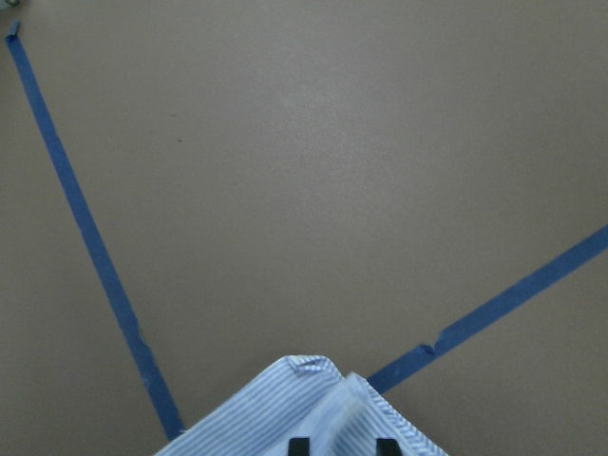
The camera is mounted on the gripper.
**How far off is the point at (208,118) from whoever took this picture? In cm, please. Reply in plain English.**
About 28.6 cm from the camera.

**What depth would a depth sensor at the camera report for the point at (149,255)? In cm, please. Reply in plain English.**
Maybe 25.6 cm.

**the depth at the point at (288,352)? In cm, please. Reply in plain English.**
That's 22.7 cm.

**distance from camera to the point at (556,292)? In cm, please. Reply in plain English.**
Depth: 22.3 cm.

**Check whether the distance from the camera to the point at (25,187) is below 65 cm. Answer yes or no.**
yes

**Relative to the point at (515,161), how far back does the point at (228,53) sit? In cm, please. Reply in plain English.**
Approximately 5.3 cm.

**I need the actual distance from the point at (556,292) to the point at (515,161), not the on-screen one. In cm, please. Reply in plain English.**
Estimated: 7.7 cm.

**Give the 3D distance separating the point at (288,352) and the point at (228,53). In cm, please. Reply in plain English.**
Roughly 20.6 cm.

